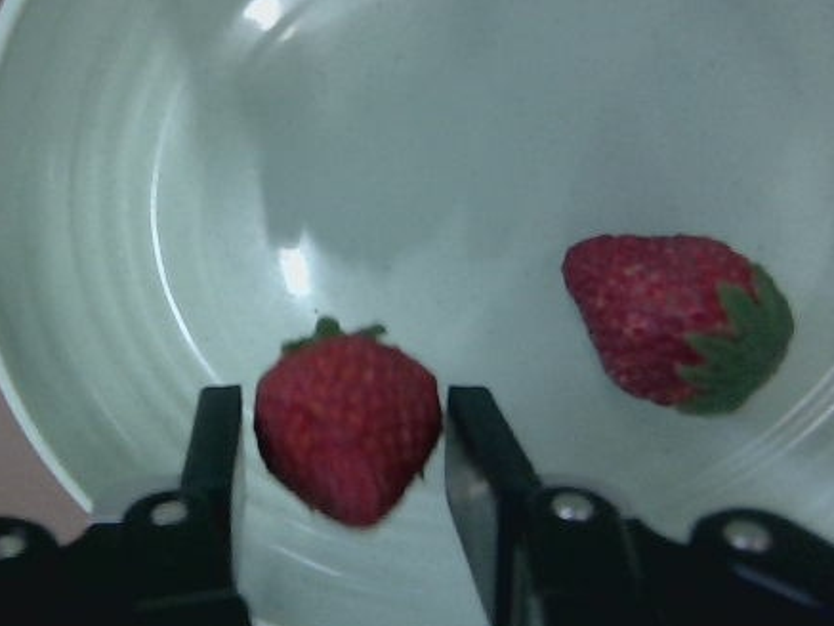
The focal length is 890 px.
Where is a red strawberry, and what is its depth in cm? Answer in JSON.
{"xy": [686, 321], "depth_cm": 15.1}
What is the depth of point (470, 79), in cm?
16.0
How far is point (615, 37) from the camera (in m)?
0.15
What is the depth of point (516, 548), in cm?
11.0
